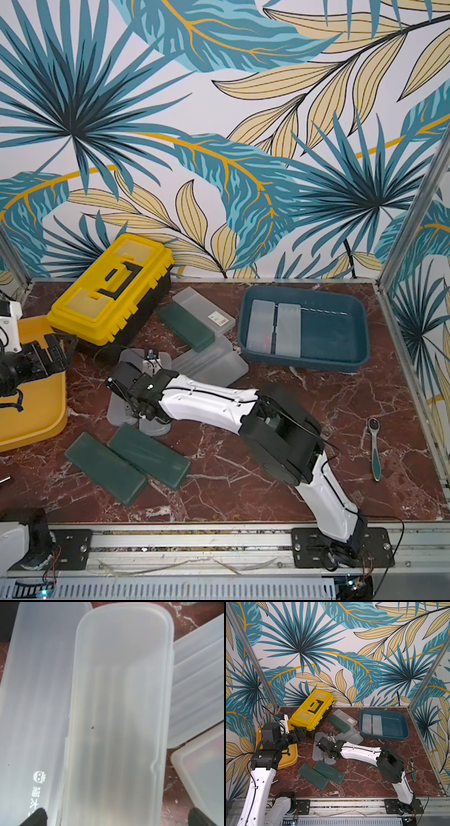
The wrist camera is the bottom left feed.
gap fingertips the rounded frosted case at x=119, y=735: 5 cm.
